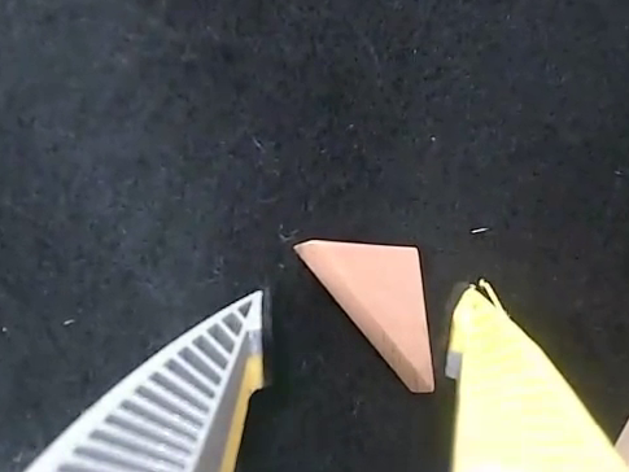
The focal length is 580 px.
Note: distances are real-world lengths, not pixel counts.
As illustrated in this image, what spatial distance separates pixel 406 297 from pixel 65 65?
0.117m

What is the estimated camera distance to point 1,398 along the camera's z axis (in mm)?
161

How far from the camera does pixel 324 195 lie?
16.4 cm

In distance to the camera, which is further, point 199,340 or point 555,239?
point 555,239

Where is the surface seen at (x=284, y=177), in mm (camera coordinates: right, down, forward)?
(-8, -17, 165)

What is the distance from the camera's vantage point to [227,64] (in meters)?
0.167

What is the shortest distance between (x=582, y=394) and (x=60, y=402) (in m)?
0.142

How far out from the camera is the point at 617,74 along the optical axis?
167mm

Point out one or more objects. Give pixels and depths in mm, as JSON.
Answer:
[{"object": "salmon triangle", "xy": [371, 307], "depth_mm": 161}]

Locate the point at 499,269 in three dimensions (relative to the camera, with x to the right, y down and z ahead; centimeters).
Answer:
(5.1, 0.9, 16.3)

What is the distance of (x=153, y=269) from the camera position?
0.163 metres

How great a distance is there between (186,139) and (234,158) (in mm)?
15

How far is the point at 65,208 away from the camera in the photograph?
16.4 centimetres

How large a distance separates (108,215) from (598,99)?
0.467 feet

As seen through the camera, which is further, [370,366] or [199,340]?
[370,366]

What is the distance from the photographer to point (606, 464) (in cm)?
8.6

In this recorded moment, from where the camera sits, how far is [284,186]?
16.5cm

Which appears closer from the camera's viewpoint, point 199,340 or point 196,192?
point 199,340
